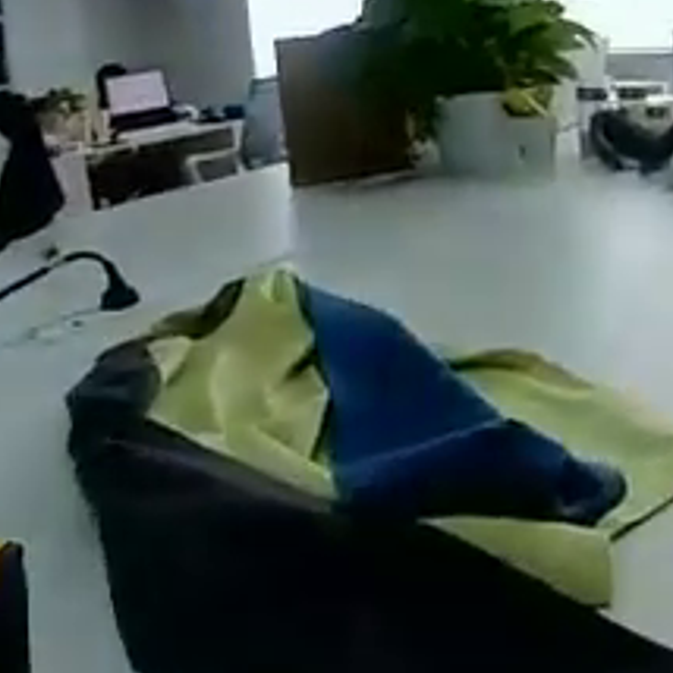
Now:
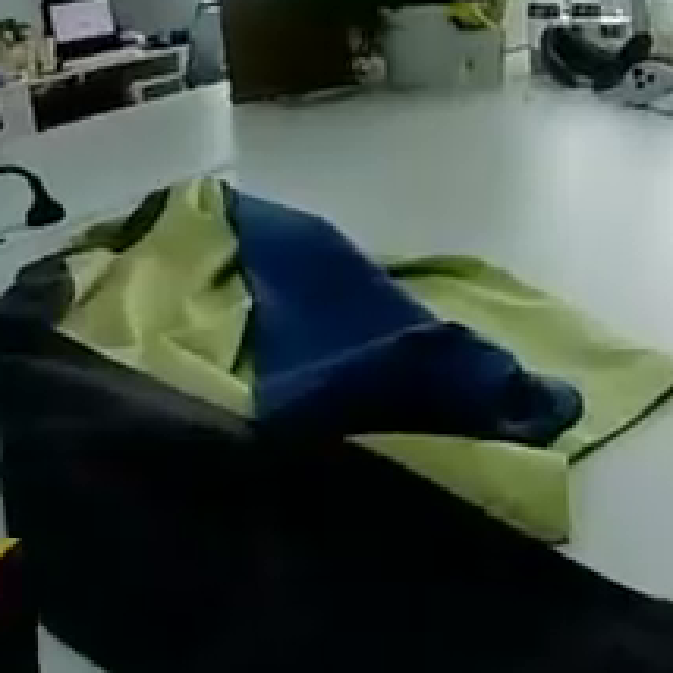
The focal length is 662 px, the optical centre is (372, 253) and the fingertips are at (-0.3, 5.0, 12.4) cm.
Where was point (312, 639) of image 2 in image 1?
out of view
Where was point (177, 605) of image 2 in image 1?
[274, 661]
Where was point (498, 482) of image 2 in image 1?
[552, 558]
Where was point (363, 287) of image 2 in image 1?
[430, 382]
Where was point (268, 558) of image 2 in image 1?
[354, 621]
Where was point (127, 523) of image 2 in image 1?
[228, 592]
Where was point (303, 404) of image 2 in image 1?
[380, 488]
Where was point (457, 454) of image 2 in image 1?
[516, 534]
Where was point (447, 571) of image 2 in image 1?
[508, 632]
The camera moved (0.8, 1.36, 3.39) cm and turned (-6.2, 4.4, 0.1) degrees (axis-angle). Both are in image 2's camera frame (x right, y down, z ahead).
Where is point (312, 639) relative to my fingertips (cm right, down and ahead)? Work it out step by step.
In image 1: out of view, so can't triangulate
Depth by eye ≈ 15.0 cm
Right of the camera ≈ -1.5 cm
Down from the camera ≈ 10.0 cm
Offset = (right, down, depth) - fingertips = (-1.5, 10.0, 15.0) - (-0.3, 5.0, 12.4) = (-1.2, 5.0, 2.6) cm
If I closed now, would that point be between the fingertips? no
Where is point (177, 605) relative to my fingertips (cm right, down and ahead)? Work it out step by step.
In image 1: (274, 661)
Lens distortion: too large to triangulate
Depth by eye ≈ 16.0 cm
Right of the camera ≈ -5.4 cm
Down from the camera ≈ 9.8 cm
Offset = (right, down, depth) - fingertips = (-5.4, 9.8, 16.0) - (-0.3, 5.0, 12.4) = (-5.1, 4.8, 3.6) cm
If I closed now, would that point be between the fingertips? no
